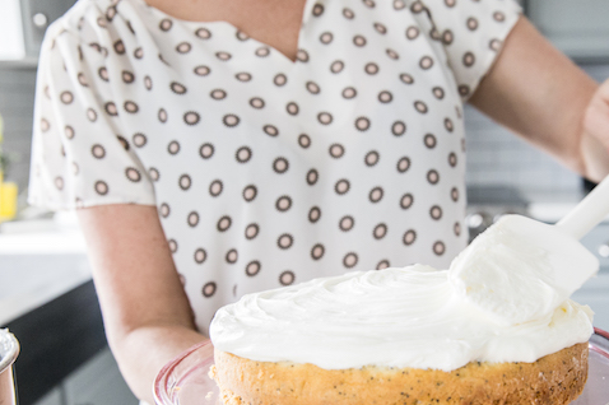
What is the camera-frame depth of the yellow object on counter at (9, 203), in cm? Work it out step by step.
Opposite edges: (9, 181), (8, 220)
Physical size across the view ≈ 12.4 cm
Apparent size = √((9 - 8)² + (220 - 181)²) = 39 px
Focal length ≈ 680 px
Depth = focal length · physical size / apparent size = 680 · 12.4 / 39 = 216.2 cm
